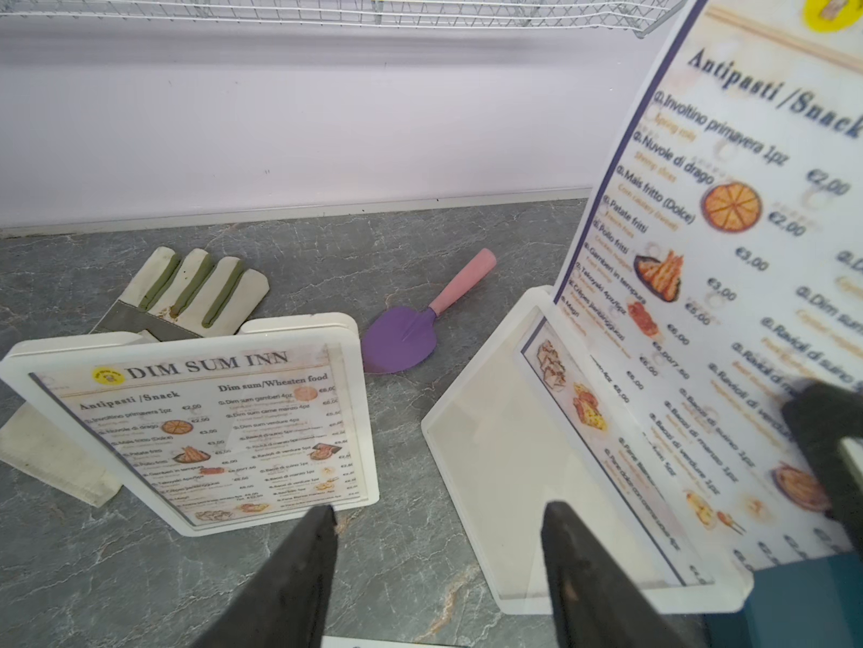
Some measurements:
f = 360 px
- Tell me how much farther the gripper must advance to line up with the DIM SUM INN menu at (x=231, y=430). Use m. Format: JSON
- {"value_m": 0.114}
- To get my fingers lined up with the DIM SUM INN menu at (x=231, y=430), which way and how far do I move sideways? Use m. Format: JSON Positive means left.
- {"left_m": 0.127}
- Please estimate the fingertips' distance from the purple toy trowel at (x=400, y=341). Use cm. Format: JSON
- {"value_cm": 33.4}
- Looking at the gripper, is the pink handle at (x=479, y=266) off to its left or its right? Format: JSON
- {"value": "right"}
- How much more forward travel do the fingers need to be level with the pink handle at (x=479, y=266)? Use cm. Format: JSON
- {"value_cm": 37.4}
